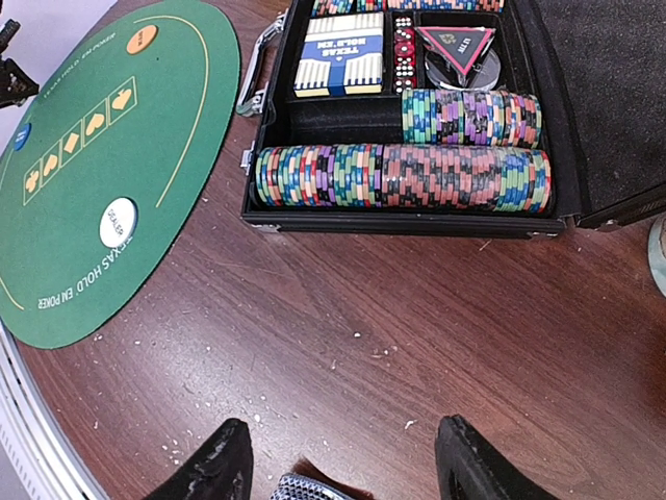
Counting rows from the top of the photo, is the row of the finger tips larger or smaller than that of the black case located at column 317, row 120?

Larger.

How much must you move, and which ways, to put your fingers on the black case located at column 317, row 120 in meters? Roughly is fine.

Left by 0.02 m, up by 0.07 m and forward by 0.21 m.

